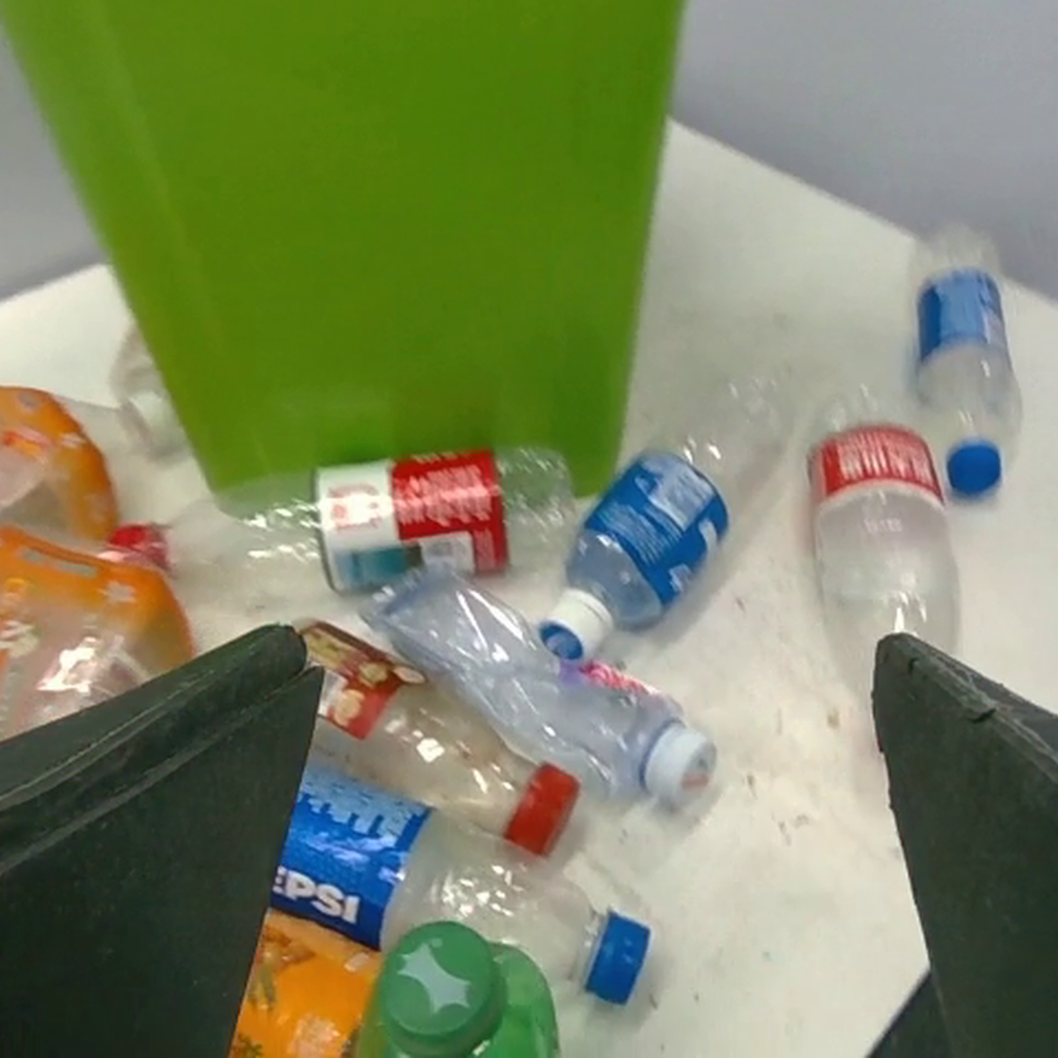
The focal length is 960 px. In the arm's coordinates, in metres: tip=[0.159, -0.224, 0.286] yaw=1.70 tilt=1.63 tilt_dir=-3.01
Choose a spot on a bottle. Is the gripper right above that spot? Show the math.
Bottle: pixel (655, 530)
Going straight down, the gripper lands at: (561, 1005)
Error right in the image ≈ 0.035 m
Error up in the image ≈ 0.230 m
Image right, in the arm's axes = (cos(yaw), sin(yaw)) = (cos(1.70), sin(1.70)) = (-0.129, 0.992)
Image up, in the arm's axes = (-sin(yaw), cos(yaw)) = (-0.992, -0.129)
Move = error right × image right + error up × image up = 0.035 × (-0.129, 0.992) + 0.230 × (-0.992, -0.129) = (-0.233, 0.005) m
New position = tip + move = (0.159, -0.224) + (-0.233, 0.005) = (-0.074, -0.219) m
Distance to move = √((-0.233)² + 0.005²) = 0.233 m
Lined up (within 0.02 m)? 0.233 ≥ 0.02, so no
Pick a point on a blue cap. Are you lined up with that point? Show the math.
Blue cap: pixel (622, 942)
Going straight down, the gripper lands at: (561, 1005)
Error right in the image ≈ 0.022 m
Error up in the image ≈ 0.042 m
Image right, in the arm's axes = (cos(yaw), sin(yaw)) = (cos(1.70), sin(1.70)) = (-0.129, 0.992)
Image up, in the arm's axes = (-sin(yaw), cos(yaw)) = (-0.992, -0.129)
Move = error right × image right + error up × image up = 0.022 × (-0.129, 0.992) + 0.042 × (-0.992, -0.129) = (-0.045, 0.016) m
New position = tip + move = (0.159, -0.224) + (-0.045, 0.016) = (0.114, -0.208) m
Distance to move = √((-0.045)² + 0.016²) = 0.048 m
Lined up (within 0.02 m)? 0.048 ≥ 0.02, so no
